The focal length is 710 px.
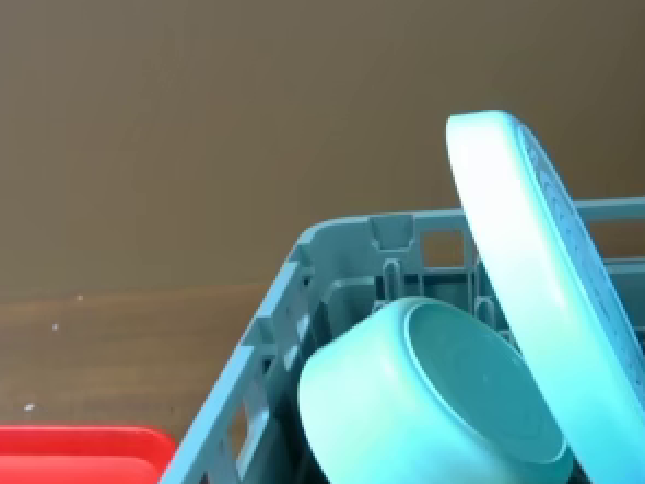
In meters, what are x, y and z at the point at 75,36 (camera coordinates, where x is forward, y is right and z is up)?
(0.587, -0.198, 0.165)

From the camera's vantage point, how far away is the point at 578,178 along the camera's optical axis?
1.916ft

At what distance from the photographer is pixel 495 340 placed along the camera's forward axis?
30.2 centimetres

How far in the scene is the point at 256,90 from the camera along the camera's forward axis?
0.587 meters

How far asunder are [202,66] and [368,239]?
225mm

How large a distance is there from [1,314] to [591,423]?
60.0cm

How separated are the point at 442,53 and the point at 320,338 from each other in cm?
25.8

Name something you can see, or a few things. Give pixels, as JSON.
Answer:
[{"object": "rack", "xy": [237, 425]}]

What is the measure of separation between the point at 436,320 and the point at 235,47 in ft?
1.187

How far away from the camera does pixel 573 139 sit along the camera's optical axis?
57.3cm

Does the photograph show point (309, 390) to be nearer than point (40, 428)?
Yes

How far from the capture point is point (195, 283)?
0.659 metres

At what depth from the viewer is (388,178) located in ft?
1.973

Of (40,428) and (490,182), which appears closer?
(490,182)

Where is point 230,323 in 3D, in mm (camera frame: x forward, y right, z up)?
(579, -74, -67)

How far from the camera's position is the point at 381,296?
0.465 m

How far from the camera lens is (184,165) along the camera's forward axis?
61.7cm

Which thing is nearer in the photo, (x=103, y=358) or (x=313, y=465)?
(x=313, y=465)
